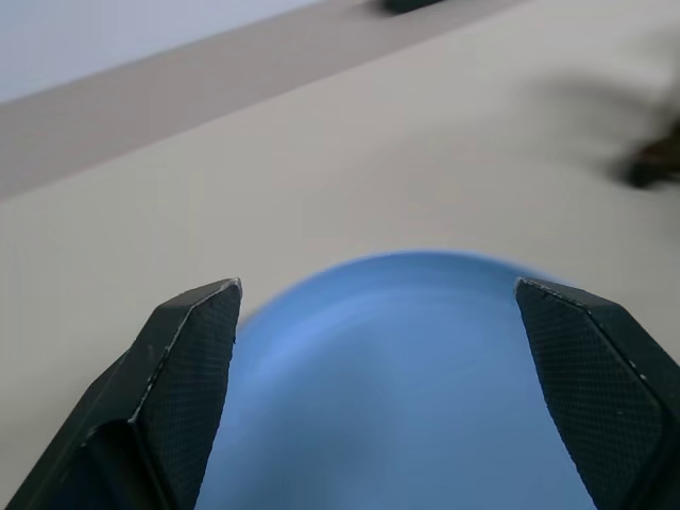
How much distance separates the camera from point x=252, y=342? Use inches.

7.5 in

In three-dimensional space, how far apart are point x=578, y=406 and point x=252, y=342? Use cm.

14.1 cm

